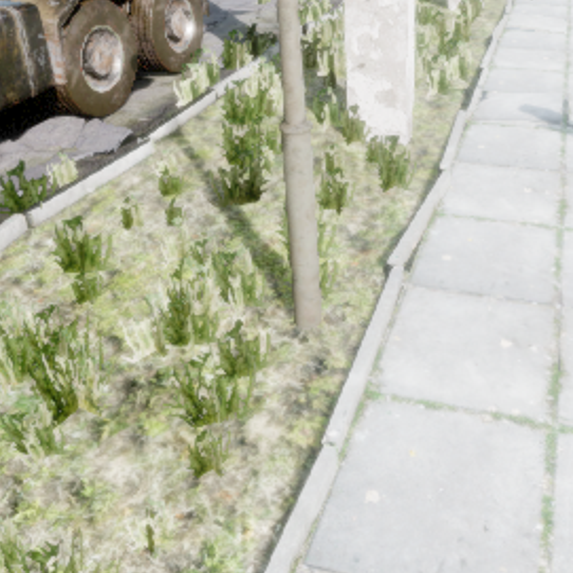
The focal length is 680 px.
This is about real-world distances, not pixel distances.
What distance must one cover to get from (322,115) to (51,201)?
8.65ft

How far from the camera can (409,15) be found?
5751mm

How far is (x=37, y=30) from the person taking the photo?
19.8 feet

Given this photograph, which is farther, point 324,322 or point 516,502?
point 324,322

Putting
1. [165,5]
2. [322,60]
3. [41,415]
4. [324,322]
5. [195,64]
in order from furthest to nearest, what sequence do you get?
[322,60] → [165,5] → [195,64] → [324,322] → [41,415]

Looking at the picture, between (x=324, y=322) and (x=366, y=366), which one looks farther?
(x=324, y=322)

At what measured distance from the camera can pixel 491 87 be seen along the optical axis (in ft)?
25.0

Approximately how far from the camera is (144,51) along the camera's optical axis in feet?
26.8

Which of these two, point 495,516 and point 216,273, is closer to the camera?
point 495,516

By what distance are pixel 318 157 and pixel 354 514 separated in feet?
12.4

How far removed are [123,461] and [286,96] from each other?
1.96 m

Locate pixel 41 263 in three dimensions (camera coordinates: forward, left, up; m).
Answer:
(5.23, 1.71, 0.23)

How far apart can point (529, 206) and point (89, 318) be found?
3346mm

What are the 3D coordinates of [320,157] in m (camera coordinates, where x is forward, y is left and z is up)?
(6.34, -0.33, 1.24)

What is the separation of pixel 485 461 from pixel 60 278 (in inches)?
123

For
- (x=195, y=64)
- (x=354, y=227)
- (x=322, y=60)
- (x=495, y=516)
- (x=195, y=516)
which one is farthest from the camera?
(x=322, y=60)

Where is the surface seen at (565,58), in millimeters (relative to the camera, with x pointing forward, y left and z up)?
(8409, -3808, 3090)

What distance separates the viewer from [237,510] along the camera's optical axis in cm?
338

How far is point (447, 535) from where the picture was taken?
124 inches

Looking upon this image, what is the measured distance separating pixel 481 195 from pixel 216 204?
87.0 inches

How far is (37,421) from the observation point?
3.67 metres

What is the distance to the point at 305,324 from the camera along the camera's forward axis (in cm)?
432

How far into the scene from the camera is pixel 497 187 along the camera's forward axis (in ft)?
18.4
